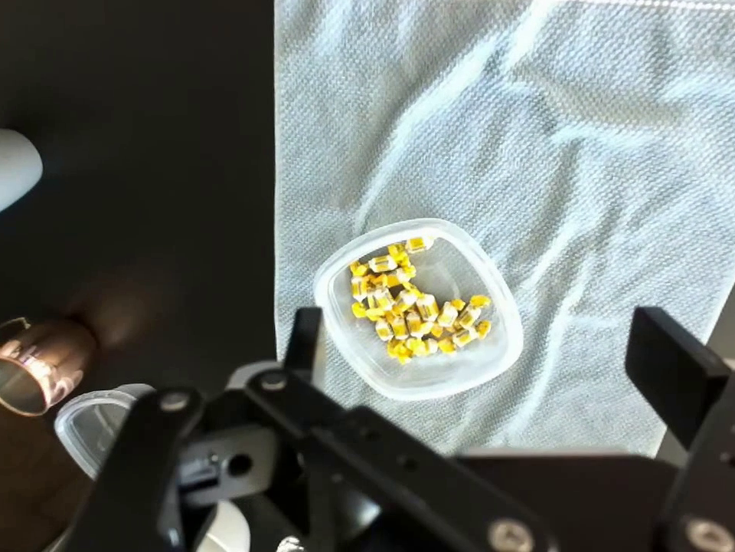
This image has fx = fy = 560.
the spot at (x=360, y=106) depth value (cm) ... 49
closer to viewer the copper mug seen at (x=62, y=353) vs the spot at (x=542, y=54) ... spot at (x=542, y=54)
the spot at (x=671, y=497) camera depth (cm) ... 8
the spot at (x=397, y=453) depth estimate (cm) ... 9
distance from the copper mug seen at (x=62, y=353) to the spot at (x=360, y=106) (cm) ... 47
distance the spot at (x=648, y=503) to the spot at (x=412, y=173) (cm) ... 43
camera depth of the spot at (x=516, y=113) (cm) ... 45
